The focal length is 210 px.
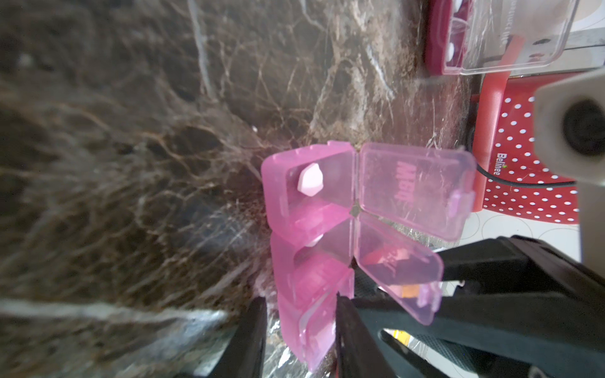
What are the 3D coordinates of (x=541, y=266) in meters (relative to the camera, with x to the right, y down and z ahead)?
(0.105, 0.031, 0.092)

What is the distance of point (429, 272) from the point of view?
8.0 cm

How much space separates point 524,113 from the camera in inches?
11.92

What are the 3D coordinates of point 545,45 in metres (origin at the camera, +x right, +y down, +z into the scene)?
(0.377, -0.206, 0.325)

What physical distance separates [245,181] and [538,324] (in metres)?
0.107

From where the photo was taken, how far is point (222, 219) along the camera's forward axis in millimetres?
76

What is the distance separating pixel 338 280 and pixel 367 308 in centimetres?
1.6

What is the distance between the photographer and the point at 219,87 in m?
0.066

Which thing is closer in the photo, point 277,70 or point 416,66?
point 277,70

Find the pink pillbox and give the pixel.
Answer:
(311, 209)

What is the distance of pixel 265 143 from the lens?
83mm

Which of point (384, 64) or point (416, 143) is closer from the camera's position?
point (384, 64)

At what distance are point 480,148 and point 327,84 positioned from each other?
0.387 meters

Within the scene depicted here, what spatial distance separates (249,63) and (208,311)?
0.279ft

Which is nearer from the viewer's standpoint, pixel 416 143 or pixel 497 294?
pixel 497 294

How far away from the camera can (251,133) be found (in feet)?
0.255

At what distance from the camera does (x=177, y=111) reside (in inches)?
2.35

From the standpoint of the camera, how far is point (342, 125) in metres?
0.115
